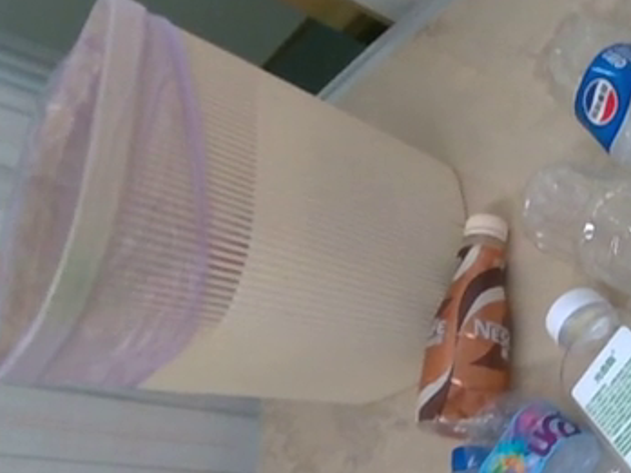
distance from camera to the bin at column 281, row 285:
0.47 m.
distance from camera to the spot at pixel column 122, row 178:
0.41 m.
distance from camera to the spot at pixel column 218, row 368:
0.49 m.
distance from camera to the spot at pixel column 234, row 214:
0.45 m.
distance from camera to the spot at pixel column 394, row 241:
0.52 m.
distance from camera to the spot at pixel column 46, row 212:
0.63 m.
